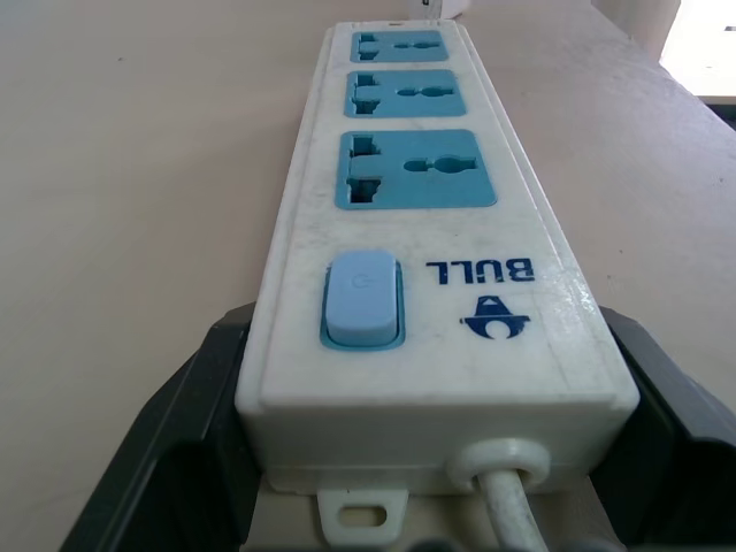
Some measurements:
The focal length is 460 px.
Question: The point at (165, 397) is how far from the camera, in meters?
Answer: 0.064 meters.

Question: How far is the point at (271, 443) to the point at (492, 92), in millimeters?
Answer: 113 millimeters.

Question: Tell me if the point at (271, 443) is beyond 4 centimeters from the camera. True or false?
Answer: True.

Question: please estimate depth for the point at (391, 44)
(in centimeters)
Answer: 16.0 centimeters.

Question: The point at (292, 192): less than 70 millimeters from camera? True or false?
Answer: False.

